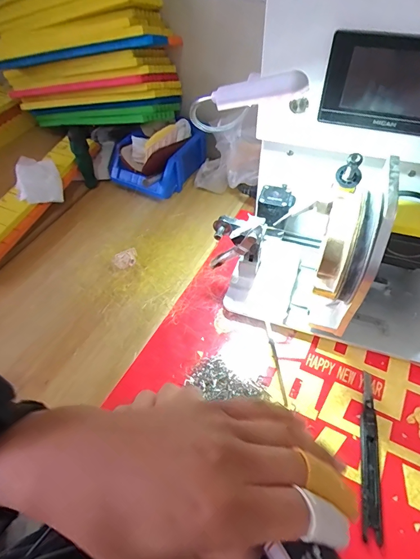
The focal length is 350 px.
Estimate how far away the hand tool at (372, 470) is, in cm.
38.1
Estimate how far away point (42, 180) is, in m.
0.60
